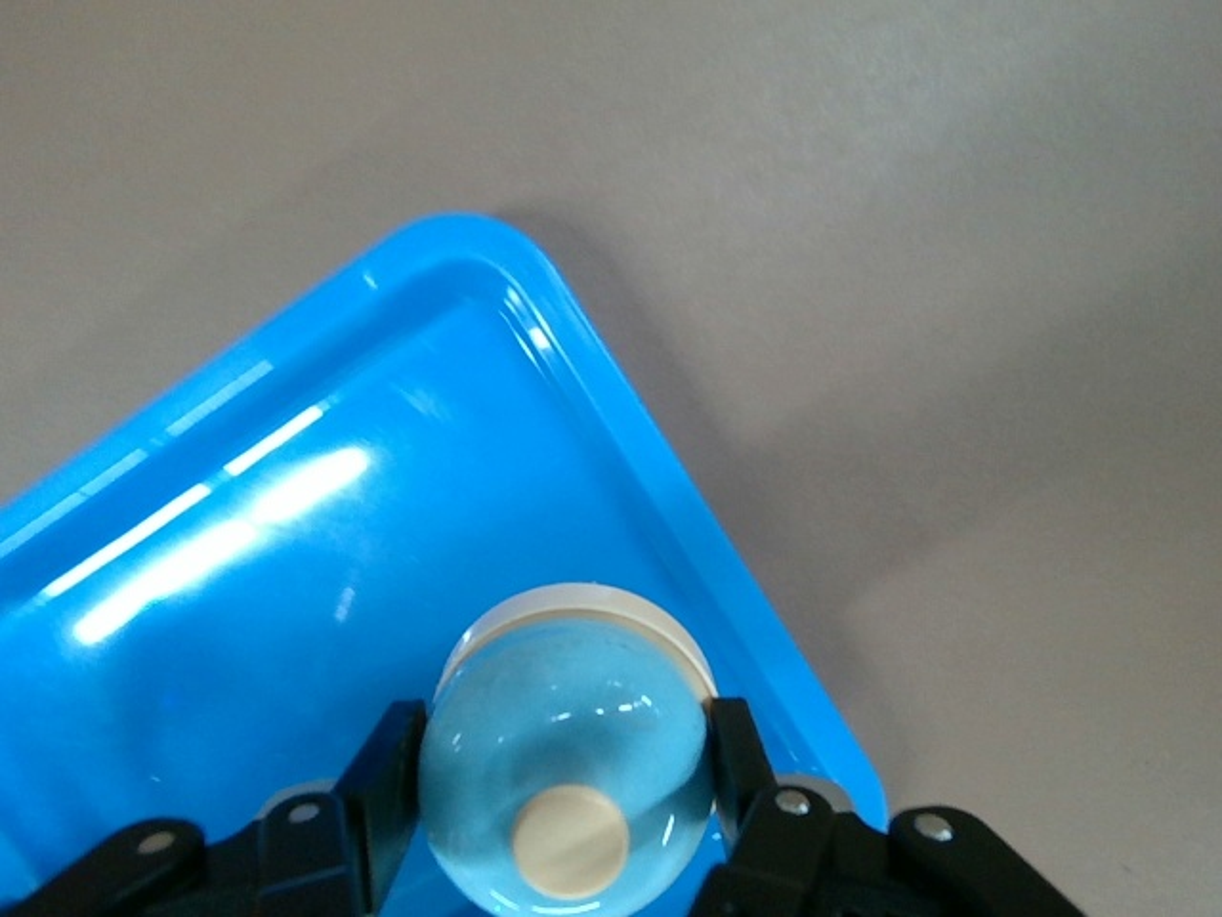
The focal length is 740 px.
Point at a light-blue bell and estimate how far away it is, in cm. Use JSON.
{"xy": [568, 747], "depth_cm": 12.5}
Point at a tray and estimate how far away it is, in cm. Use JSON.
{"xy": [289, 575], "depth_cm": 26.9}
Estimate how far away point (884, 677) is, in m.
0.270
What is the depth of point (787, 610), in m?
0.268
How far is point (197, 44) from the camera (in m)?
0.248
